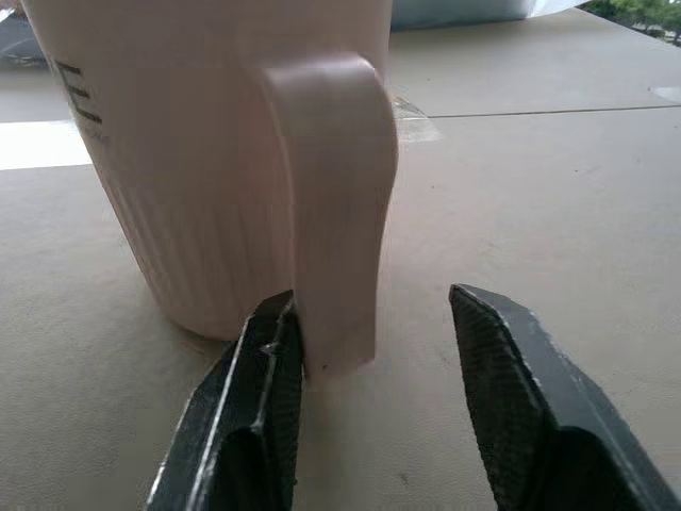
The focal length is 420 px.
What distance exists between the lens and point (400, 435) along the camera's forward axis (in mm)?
103

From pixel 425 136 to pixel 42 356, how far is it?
0.20 metres

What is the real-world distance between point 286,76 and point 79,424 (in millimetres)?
103

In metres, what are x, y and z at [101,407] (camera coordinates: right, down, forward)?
(-0.063, 0.041, 0.112)

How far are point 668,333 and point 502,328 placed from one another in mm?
97

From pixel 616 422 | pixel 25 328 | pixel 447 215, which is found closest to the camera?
pixel 616 422

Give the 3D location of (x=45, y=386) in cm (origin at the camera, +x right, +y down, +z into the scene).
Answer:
(-8.1, 3.7, 11.6)

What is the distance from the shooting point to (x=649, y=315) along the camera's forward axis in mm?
136

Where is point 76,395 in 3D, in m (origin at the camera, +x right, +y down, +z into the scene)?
(-0.071, 0.039, 0.115)

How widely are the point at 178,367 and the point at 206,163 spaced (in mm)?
66

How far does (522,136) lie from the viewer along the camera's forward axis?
24.0 cm

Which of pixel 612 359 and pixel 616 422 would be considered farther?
pixel 612 359

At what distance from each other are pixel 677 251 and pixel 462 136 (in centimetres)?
11.7

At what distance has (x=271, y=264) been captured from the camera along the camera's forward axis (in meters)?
0.10

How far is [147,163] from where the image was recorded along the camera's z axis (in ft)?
0.29

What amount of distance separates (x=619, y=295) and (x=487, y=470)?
100 mm

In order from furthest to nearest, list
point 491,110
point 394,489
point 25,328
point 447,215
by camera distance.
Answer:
point 491,110 → point 447,215 → point 25,328 → point 394,489

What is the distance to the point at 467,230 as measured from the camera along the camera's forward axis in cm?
17.0

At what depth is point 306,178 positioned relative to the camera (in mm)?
64

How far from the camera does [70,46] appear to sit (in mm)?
75

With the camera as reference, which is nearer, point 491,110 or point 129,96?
point 129,96

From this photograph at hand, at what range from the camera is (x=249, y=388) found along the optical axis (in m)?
0.06

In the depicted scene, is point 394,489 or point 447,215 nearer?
point 394,489
